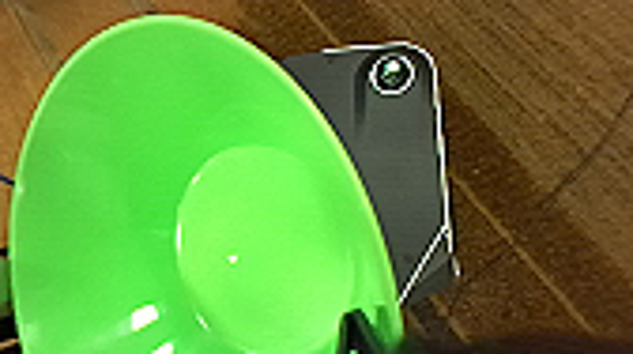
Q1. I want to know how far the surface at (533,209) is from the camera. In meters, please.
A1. 0.640 m.

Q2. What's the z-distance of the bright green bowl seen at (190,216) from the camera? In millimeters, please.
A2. 178 mm.

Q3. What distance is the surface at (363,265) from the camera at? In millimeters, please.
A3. 130 mm.

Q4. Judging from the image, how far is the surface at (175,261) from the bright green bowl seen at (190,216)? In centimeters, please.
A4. 2.8 cm.

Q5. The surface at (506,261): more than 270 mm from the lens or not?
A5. Yes.

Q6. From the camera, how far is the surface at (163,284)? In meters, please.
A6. 0.187 m.

